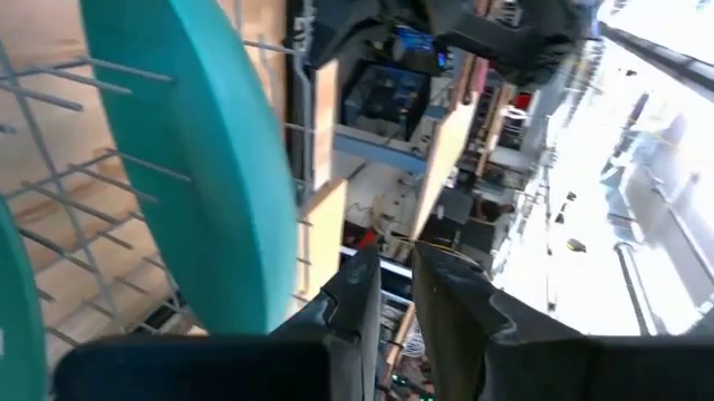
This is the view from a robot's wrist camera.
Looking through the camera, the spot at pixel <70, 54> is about 0.290 metres away.
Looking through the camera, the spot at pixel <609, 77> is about 4.622 metres away.
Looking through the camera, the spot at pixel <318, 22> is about 0.329 metres away.
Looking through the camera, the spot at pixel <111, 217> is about 0.358 metres away.
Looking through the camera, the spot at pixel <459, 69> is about 1.930 metres away.
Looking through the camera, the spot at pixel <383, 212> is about 4.525 metres away.
